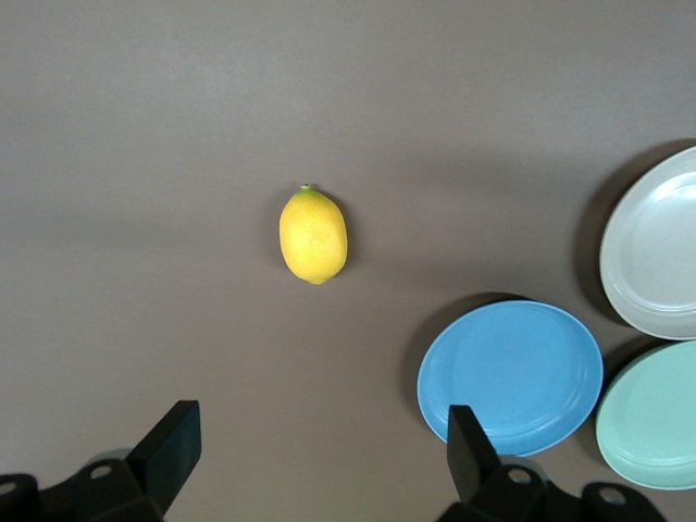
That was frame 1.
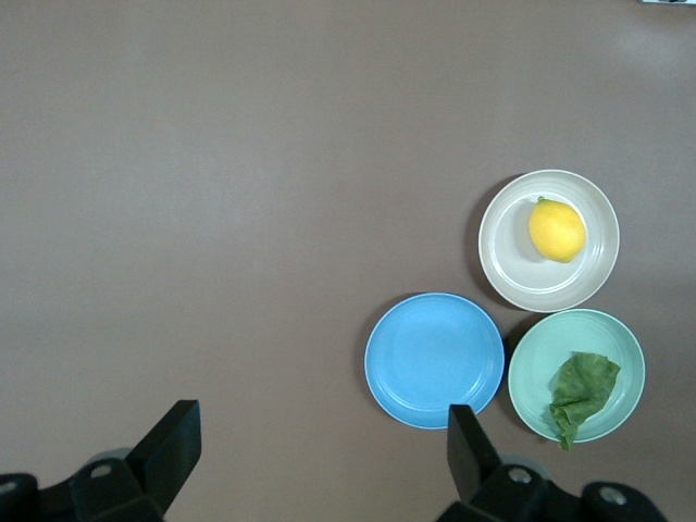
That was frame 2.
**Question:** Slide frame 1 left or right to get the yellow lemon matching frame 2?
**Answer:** right

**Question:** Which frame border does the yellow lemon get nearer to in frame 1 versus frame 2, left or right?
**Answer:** left

